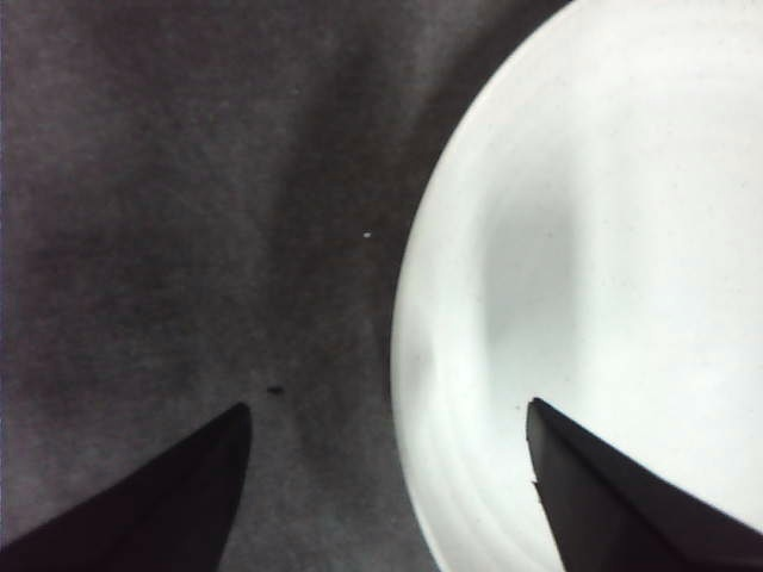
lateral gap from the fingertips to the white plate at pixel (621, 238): 66 millimetres right.
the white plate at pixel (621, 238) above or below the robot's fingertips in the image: Above.
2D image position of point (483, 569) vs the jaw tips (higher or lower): Lower.
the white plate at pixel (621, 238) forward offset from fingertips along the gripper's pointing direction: 48 millimetres.
